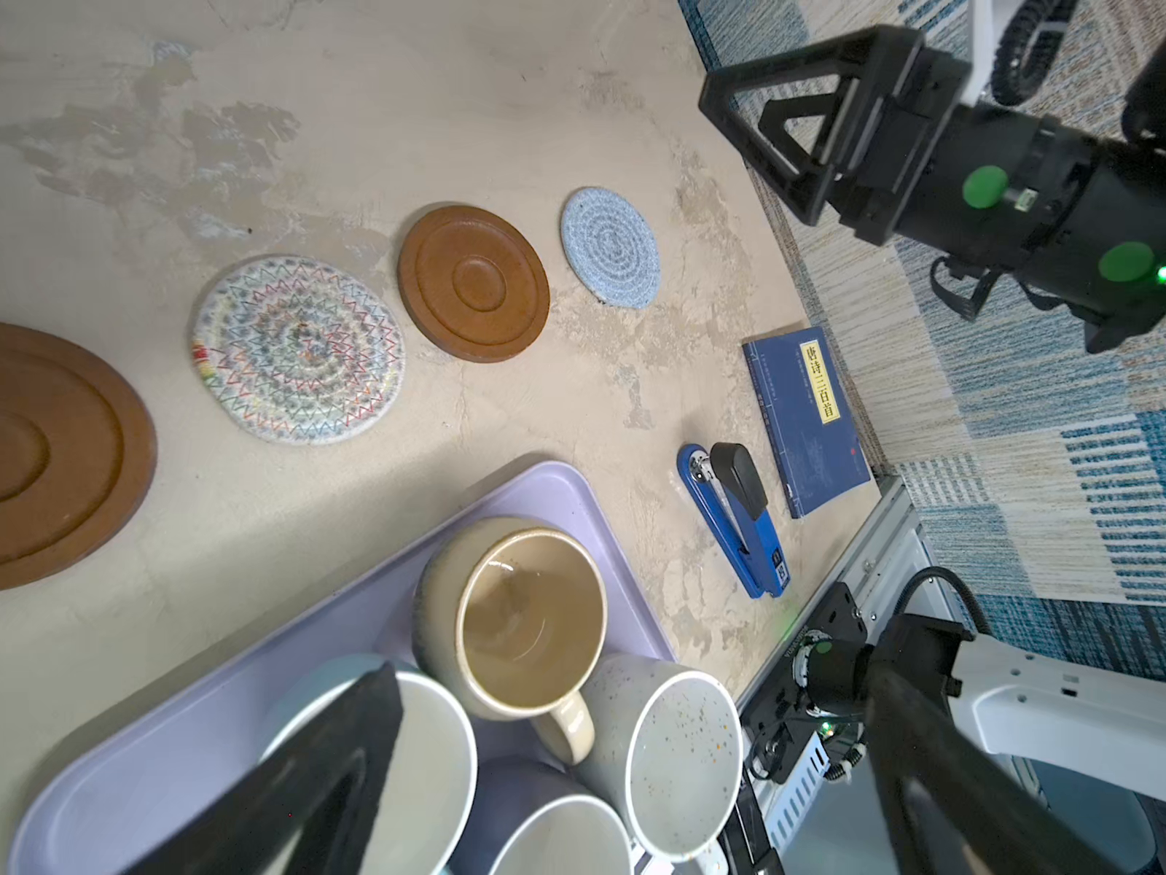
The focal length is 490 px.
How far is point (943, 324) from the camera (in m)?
0.56
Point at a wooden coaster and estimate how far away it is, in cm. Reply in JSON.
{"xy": [63, 481], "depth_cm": 21.8}
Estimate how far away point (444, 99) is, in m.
0.37
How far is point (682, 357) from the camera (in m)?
0.47
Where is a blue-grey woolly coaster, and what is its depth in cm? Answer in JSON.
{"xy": [608, 238], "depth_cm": 43.6}
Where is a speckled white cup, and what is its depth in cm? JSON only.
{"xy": [661, 767], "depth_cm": 30.4}
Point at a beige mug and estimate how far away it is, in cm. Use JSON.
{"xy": [510, 596], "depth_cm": 31.0}
